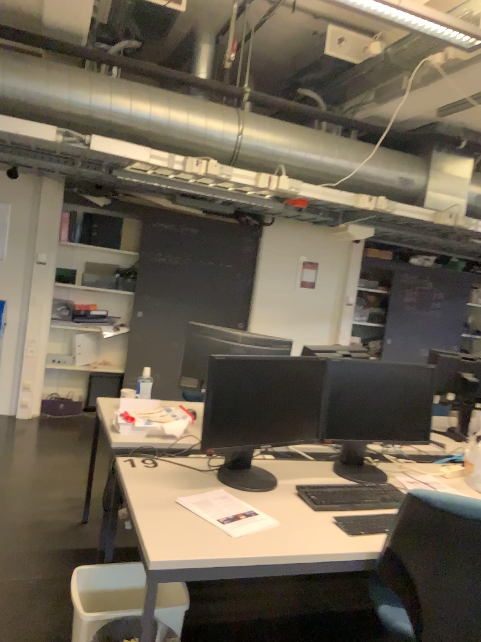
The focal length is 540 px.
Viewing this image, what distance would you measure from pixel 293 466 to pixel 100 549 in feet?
2.98

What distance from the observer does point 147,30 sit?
13.7 feet

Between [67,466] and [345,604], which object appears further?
[67,466]

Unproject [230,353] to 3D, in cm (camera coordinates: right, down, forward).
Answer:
(-4, 14, 215)

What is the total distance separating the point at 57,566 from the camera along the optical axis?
2.61 m

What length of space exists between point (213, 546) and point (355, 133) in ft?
11.4

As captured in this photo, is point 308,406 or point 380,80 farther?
point 380,80

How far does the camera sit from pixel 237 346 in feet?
8.36

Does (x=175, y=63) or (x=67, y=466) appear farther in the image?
(x=175, y=63)

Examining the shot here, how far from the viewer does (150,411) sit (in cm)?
274

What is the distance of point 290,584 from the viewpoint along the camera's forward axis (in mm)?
2707

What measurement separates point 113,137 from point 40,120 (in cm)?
43

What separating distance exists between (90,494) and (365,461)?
68.7 inches

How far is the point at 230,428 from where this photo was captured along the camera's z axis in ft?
6.59

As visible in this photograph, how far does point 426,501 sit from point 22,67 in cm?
317

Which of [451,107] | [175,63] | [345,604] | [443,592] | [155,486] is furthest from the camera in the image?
[175,63]

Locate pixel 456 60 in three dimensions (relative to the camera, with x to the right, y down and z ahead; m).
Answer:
(1.21, -1.46, 3.04)

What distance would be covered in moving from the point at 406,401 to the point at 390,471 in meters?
0.36

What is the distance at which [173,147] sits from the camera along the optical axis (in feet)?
11.0

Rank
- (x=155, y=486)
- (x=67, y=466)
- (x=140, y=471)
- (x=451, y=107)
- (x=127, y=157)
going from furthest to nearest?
1. (x=67, y=466)
2. (x=451, y=107)
3. (x=127, y=157)
4. (x=140, y=471)
5. (x=155, y=486)

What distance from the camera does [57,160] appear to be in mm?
3484

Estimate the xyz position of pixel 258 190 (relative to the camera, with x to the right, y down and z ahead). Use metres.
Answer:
(0.11, -0.89, 3.75)

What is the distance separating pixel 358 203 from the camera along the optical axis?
3781mm
